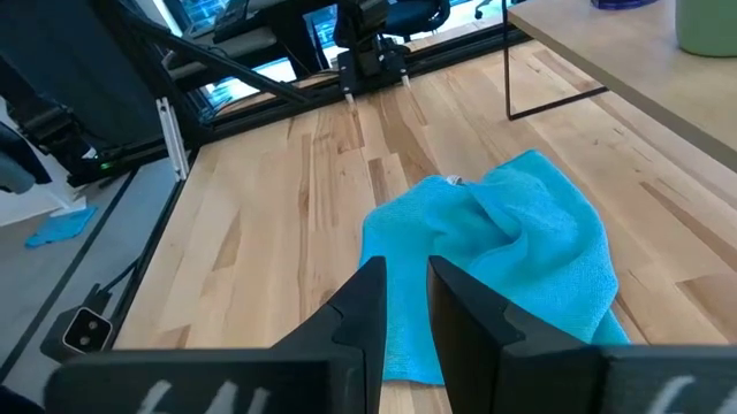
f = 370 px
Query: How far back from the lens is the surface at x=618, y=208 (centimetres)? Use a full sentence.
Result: The surface at x=618, y=208 sits 35.5 cm from the camera.
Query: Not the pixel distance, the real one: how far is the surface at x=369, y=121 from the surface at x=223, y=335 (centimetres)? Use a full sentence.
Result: The distance of the surface at x=369, y=121 from the surface at x=223, y=335 is about 38.7 cm.
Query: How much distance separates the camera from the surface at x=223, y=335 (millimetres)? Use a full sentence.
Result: The distance from the camera to the surface at x=223, y=335 is 373 mm.
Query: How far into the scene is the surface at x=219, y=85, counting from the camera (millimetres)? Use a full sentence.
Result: The surface at x=219, y=85 sits 929 mm from the camera.
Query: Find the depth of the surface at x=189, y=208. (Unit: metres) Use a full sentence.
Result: In this image, the depth of the surface at x=189, y=208 is roughly 0.564 m.
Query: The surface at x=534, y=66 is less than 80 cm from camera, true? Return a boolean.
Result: true
